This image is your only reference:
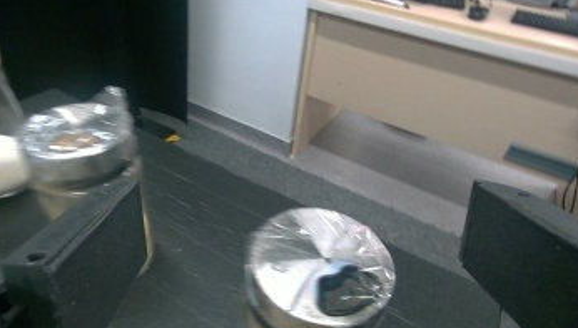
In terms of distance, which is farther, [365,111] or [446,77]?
[365,111]

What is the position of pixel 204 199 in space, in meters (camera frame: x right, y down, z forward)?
(-0.073, 0.031, 0.311)

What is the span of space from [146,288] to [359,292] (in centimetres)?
16.4

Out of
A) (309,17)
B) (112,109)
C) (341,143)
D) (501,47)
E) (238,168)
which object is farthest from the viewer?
(341,143)

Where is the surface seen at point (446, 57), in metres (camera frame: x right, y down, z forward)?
(0.567, -0.382, 1.345)

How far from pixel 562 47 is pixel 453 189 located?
81.4 centimetres

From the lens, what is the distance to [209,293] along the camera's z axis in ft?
0.784

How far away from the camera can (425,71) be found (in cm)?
140.9

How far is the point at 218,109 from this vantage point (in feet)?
6.667

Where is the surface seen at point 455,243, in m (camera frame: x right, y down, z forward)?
(0.685, 0.329, 1.529)

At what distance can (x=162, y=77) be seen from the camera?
63.12 inches

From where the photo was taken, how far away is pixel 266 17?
161.1 centimetres

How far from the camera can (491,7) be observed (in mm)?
1493

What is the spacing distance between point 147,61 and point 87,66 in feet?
1.008

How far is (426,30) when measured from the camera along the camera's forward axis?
1324 millimetres

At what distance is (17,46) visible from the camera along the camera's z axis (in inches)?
40.46

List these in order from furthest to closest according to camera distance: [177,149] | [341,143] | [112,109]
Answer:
1. [341,143]
2. [177,149]
3. [112,109]

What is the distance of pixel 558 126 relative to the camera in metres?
1.264

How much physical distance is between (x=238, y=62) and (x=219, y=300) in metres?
1.690

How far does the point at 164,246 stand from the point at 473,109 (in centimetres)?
138.7

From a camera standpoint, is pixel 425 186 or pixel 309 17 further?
pixel 425 186

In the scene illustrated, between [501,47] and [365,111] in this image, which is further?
[365,111]

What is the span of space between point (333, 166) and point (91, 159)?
173.3 centimetres
